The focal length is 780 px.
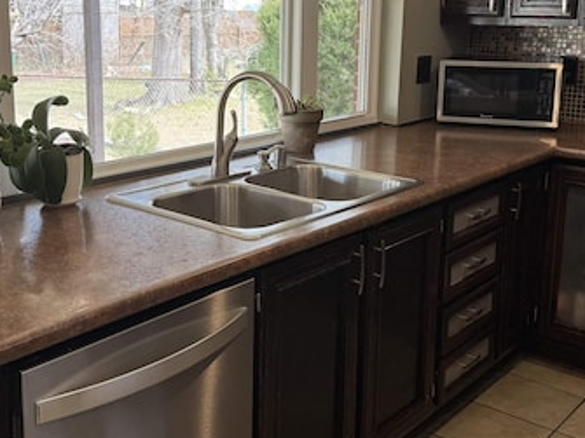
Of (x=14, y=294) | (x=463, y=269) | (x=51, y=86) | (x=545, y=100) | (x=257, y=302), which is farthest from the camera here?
(x=545, y=100)

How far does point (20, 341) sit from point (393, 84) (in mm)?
2504

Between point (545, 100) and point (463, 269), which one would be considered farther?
point (545, 100)

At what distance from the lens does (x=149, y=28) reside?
250 centimetres

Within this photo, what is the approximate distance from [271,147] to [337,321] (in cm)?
78

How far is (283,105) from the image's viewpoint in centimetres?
247

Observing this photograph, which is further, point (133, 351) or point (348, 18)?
point (348, 18)

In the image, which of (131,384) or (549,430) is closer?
(131,384)

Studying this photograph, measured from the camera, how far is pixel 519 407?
294cm

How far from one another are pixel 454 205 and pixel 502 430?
82cm

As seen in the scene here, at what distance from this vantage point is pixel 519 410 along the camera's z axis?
9.57ft

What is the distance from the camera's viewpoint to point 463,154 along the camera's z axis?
9.63ft

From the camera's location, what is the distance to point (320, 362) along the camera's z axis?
6.99 ft

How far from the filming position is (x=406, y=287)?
242cm

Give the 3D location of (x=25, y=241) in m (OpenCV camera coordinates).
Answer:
(-0.63, 0.05, 1.82)

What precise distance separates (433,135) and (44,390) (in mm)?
2284

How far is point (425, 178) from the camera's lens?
2534 mm

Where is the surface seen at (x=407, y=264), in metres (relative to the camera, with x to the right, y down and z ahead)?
(0.35, 0.13, 2.40)

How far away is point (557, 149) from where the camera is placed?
302cm

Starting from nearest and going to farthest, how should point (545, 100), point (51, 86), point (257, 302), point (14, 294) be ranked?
point (14, 294)
point (257, 302)
point (51, 86)
point (545, 100)

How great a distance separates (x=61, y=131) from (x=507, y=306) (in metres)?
1.85

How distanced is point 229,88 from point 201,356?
40.6 inches

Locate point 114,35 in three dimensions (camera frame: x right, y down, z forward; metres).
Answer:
(-0.57, -0.58, 2.40)
